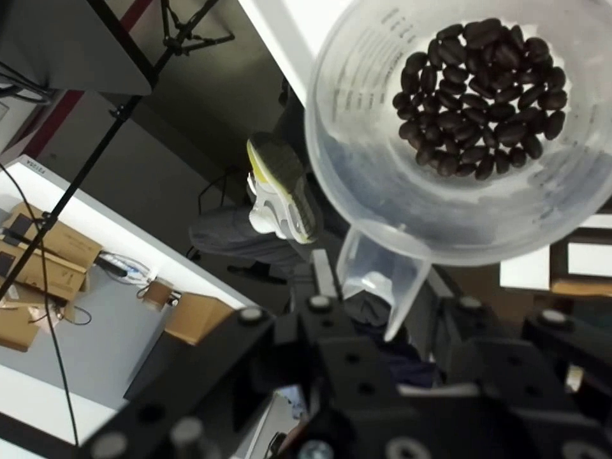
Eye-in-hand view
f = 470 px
The spot at [296, 20] has a depth from the camera of 39 cm.
The depth of the spot at [103, 231] is 143 cm.
The spot at [543, 388] is at a depth of 9 cm.
Of the spot at [513, 180] and the spot at [129, 266], the lower depth value goes to the spot at [513, 180].
Looking through the camera, the spot at [482, 30] is about 19 cm away.
